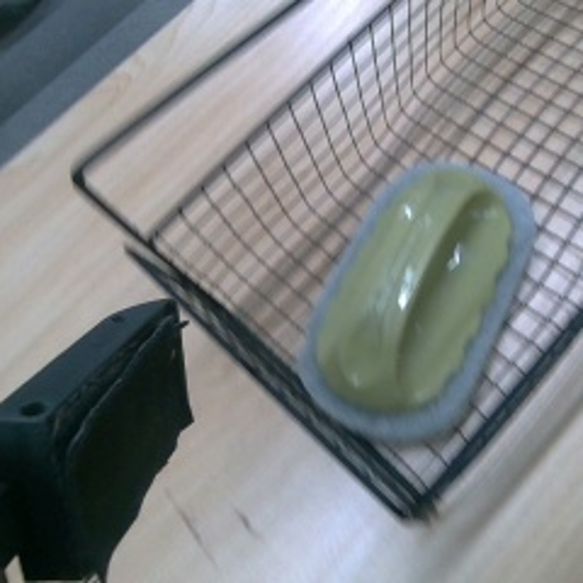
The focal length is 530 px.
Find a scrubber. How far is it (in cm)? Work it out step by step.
Location: (423, 280)
Edge pixels: (359, 433), (470, 169)
Size in the image = sqrt((470 - 359)**2 + (433 - 169)**2) = 286 px
True size ~ 12.7 cm
Distance from the camera = focal length * true size / size in the image = 530 * 12.7 / 286 = 23.5 cm
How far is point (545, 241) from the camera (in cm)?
25.9
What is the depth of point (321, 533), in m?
0.228
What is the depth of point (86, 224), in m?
0.328
